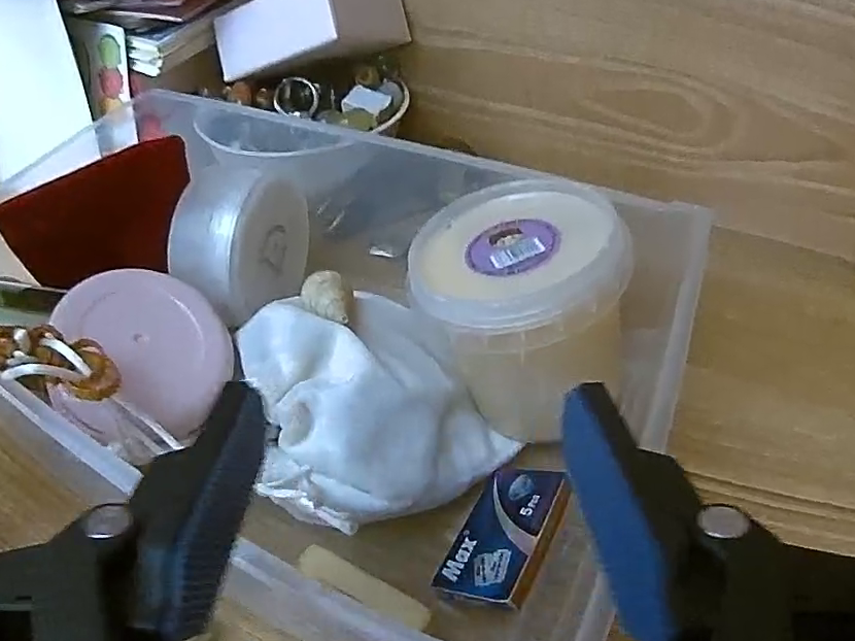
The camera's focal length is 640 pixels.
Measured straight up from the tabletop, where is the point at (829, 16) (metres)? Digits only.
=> 0.126
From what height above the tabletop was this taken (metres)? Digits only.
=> 0.192
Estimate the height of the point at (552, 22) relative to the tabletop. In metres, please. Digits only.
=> 0.092
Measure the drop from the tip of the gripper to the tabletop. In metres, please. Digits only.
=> 0.083
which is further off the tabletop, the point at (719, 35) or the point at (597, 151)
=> point at (719, 35)
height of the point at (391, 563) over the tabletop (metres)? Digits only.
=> 0.000
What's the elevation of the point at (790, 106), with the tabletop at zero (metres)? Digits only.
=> 0.077
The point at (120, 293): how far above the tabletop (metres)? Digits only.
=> 0.063
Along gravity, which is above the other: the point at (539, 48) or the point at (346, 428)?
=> point at (539, 48)
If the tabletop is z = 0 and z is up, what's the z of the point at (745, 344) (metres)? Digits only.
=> 0.000
